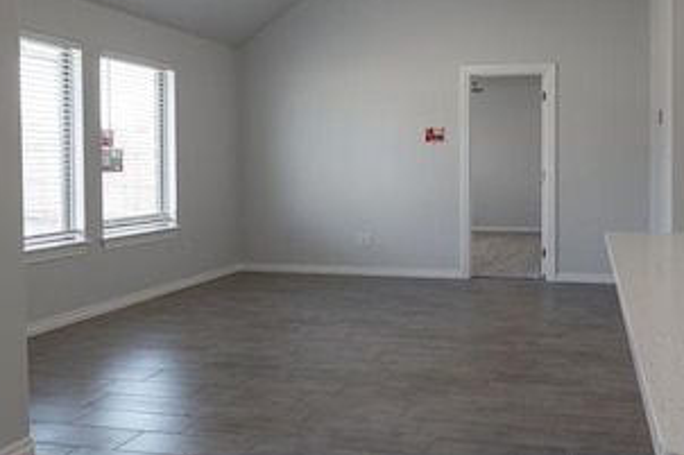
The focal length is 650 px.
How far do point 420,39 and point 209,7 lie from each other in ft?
6.36

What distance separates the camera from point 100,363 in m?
4.21

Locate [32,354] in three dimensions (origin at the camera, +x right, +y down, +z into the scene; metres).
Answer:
(-1.82, 0.75, 4.50)

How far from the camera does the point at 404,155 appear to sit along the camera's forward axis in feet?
21.2

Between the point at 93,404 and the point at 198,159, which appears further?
the point at 198,159

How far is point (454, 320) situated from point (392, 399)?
1615 mm

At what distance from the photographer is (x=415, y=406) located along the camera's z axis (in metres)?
3.19

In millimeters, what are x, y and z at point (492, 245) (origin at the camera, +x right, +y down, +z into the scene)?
(2097, 243, 8687)

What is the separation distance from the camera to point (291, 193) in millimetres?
6992

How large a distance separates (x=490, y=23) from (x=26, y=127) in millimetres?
3872

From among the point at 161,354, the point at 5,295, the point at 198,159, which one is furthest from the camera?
the point at 198,159

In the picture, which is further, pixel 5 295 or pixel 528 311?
pixel 528 311

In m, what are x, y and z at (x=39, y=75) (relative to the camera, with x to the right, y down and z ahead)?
(-2.07, -1.10, 5.02)

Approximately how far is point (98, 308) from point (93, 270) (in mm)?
301

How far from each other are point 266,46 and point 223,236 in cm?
201

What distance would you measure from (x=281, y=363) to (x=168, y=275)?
260cm

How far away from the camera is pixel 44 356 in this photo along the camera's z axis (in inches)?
174

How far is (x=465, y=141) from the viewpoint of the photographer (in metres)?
6.12

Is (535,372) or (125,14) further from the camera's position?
(125,14)

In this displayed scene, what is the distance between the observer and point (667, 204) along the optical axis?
13.9 feet

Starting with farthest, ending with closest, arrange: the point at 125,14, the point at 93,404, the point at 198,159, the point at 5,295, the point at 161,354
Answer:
the point at 198,159 > the point at 125,14 > the point at 161,354 > the point at 93,404 > the point at 5,295

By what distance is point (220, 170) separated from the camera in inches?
271

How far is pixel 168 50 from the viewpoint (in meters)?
6.08
